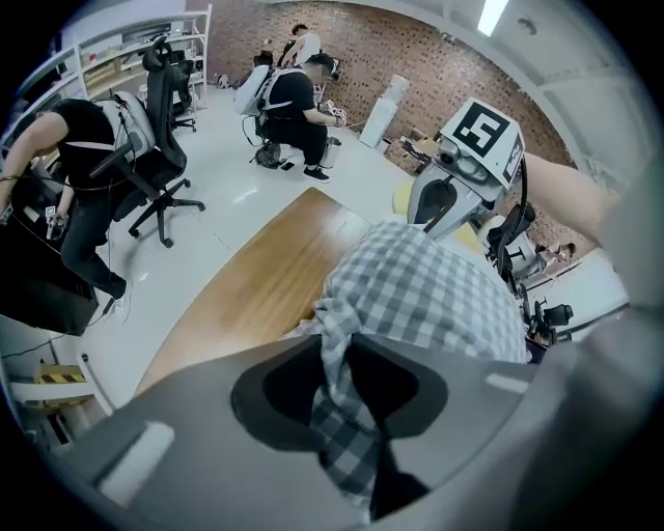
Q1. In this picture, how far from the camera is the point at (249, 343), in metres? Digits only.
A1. 0.192

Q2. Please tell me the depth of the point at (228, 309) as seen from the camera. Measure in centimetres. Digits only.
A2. 20.1

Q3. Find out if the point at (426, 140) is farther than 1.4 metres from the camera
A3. yes

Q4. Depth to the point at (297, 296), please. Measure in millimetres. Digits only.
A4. 247

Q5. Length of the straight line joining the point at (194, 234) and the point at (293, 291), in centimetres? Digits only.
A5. 107.1

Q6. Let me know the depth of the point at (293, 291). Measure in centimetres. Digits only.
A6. 24.8

